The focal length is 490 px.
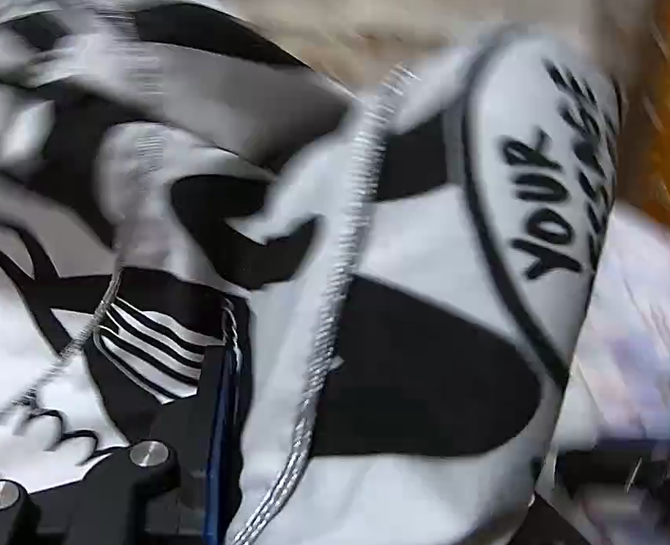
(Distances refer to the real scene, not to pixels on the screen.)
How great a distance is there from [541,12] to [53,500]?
965 millimetres

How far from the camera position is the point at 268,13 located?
1.312m

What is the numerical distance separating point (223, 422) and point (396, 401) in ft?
0.127

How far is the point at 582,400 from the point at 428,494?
0.705 ft

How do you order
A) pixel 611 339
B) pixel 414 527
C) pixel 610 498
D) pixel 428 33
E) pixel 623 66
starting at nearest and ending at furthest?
pixel 414 527, pixel 610 498, pixel 611 339, pixel 623 66, pixel 428 33

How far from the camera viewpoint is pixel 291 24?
49.01 inches

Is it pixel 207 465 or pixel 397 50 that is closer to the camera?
pixel 207 465

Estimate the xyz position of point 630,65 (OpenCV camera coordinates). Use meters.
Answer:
(0.614, -0.389, 0.778)

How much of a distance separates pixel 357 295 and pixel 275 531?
39mm

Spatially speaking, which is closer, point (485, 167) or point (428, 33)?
point (485, 167)

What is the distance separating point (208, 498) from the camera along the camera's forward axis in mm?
72

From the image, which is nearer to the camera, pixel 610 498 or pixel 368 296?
pixel 368 296

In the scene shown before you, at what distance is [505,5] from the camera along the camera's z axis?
79.5 centimetres

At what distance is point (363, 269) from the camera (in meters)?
0.080

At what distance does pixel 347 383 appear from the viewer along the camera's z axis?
2.89 inches

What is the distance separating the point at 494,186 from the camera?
75mm

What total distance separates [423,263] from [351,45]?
1.171 metres

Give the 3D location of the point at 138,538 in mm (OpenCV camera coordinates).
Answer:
(-27, 41, 60)

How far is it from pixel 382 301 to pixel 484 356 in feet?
0.060

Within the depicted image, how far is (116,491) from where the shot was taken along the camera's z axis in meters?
0.067

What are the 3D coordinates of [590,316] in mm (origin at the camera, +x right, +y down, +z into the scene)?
(163, 29, 276)

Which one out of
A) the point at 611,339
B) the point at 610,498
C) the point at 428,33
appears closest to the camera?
the point at 610,498

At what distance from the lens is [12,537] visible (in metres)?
0.053
